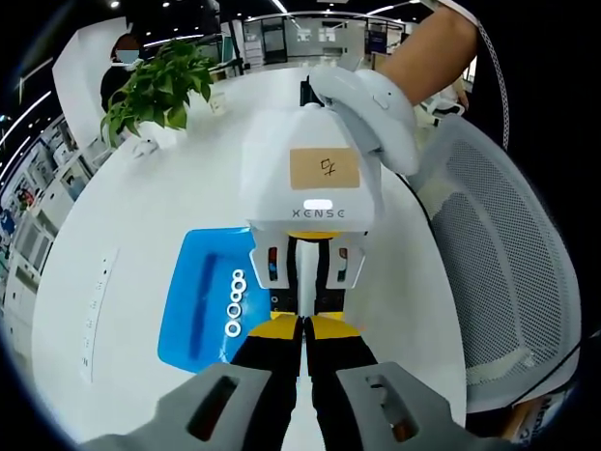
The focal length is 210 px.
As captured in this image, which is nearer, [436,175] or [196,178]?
[436,175]

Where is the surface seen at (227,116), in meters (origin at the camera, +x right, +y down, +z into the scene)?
(-0.260, -0.387, 0.619)

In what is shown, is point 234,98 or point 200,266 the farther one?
point 234,98

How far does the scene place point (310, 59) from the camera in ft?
15.039

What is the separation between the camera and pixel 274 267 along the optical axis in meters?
0.151

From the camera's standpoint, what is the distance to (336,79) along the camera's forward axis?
0.210ft

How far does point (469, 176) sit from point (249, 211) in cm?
34.0

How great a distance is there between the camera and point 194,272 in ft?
0.770

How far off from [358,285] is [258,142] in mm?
207

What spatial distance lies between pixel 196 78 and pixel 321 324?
604 millimetres

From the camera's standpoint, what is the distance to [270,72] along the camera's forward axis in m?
1.184

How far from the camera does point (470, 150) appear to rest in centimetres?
22.7

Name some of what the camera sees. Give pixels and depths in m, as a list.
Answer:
- blue tray (197, 271): 0.242 m

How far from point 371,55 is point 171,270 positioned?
6197 millimetres

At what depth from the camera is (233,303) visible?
0.223 m

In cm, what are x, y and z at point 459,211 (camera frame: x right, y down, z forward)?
(26.2, -2.2, 26.2)

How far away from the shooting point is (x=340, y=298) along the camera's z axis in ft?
0.509

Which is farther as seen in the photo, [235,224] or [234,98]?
[234,98]
